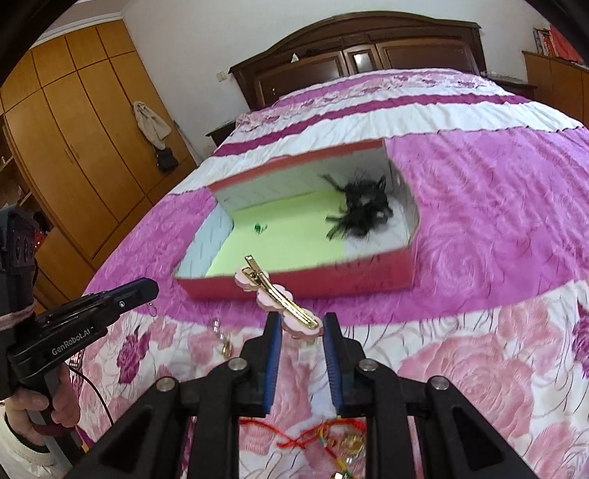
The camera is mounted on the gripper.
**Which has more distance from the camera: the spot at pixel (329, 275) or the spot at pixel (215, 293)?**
spot at pixel (215, 293)

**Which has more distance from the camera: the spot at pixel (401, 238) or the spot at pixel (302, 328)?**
spot at pixel (401, 238)

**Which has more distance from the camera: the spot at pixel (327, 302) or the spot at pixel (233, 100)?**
spot at pixel (233, 100)

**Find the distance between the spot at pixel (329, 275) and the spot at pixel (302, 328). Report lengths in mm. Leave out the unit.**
90

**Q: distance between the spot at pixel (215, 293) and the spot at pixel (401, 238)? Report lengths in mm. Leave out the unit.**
216

